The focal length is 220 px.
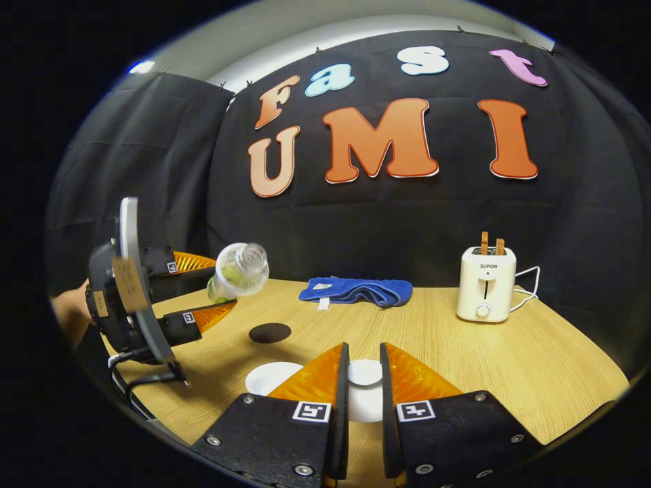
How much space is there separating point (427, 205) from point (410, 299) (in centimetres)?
29.3

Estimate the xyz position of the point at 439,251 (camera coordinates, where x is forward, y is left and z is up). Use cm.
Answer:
(52.5, -30.8, -2.1)

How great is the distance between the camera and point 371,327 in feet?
1.328

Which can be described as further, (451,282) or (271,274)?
(271,274)

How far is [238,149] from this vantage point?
0.888 m

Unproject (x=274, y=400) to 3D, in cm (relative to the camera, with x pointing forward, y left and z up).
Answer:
(6.9, 2.7, -7.8)

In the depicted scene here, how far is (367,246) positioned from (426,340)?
37.7 cm

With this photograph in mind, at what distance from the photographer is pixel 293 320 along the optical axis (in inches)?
18.70

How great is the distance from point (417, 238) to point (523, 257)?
0.316 m

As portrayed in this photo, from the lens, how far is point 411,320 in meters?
0.401

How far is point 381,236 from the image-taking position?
1.988ft

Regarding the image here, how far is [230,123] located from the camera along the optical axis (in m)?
0.928

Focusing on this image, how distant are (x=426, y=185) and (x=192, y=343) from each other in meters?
0.710

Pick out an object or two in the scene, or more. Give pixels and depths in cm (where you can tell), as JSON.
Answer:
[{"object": "coaster", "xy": [270, 333], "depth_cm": 40.7}, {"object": "lid", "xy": [365, 371]}]

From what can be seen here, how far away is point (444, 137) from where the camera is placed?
0.435m

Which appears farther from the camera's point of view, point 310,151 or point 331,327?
point 310,151

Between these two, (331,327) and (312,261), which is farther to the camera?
(312,261)

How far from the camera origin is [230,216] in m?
0.941
